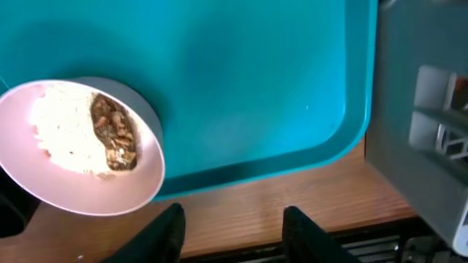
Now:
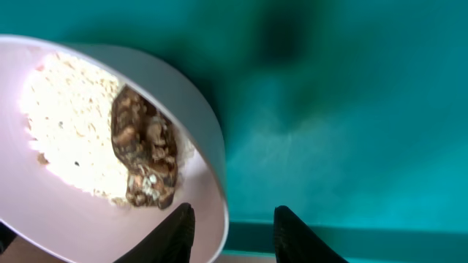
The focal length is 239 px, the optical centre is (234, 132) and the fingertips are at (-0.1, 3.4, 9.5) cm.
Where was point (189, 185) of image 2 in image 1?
[145, 154]
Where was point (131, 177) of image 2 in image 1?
[108, 152]
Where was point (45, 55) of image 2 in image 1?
[45, 88]
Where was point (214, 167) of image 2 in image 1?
[156, 134]
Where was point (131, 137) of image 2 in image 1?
[105, 122]
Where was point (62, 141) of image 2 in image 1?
[60, 138]
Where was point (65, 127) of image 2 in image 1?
[61, 129]
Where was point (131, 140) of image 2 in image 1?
[105, 123]
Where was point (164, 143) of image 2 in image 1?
[124, 126]
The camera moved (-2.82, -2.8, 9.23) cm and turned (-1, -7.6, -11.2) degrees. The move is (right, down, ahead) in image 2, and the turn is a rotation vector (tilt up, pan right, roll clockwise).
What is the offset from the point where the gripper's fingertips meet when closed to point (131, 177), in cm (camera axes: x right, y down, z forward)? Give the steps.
Same point in image 1: (108, 152)
Lens distortion: small
Corrected for the turn = (108, 152) rotated by (1, 7.6, 11.2) degrees = (145, 126)
Parallax in y = 126 - 177 = -51 px
Pixels from centre = 126 - 132 = -6 px
Depth = (focal length * move down - pixels from centre * move ahead) / parallax = (239 * (-2.8) - (-6) * 9.23) / (-51) = (-669.2 - (-55.38)) / (-51) = -613.82 / (-51) = 12.0 cm
Right of the camera = (x - centre x) * depth / focal length = (131 - 234) * 12.0 / 239 = -5.2 cm
Down from the camera = (y - centre y) * depth / focal length = (177 - 132) * 12.0 / 239 = 2.3 cm
Offset = (right, down, depth) - fingertips = (-5.2, 2.3, 12.0) - (-0.1, 3.4, 9.5) = (-5.1, -1.1, 2.5) cm
Between the fingers? no
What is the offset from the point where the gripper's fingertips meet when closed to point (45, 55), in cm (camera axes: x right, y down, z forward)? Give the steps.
Same point in image 1: (45, 88)
Lens distortion: small
Corrected for the turn = (45, 88) rotated by (1, 7.6, 11.2) degrees = (102, 58)
Parallax in x = 102 - 45 = 57 px
Pixels from centre = 102 - 234 = -132 px
Depth = (focal length * move right - pixels from centre * move ahead) / parallax = (239 * (-2.82) - (-132) * 9.23) / 57 = (-673.98 - (-1218.36)) / 57 = 544.38 / 57 = 9.6 cm
Right of the camera = (x - centre x) * depth / focal length = (45 - 234) * 9.6 / 239 = -7.6 cm
Down from the camera = (y - centre y) * depth / focal length = (55 - 132) * 9.6 / 239 = -3.1 cm
Offset = (right, down, depth) - fingertips = (-7.6, -3.1, 9.6) - (-0.1, 3.4, 9.5) = (-7.5, -6.5, 0.1) cm
Between the fingers? no
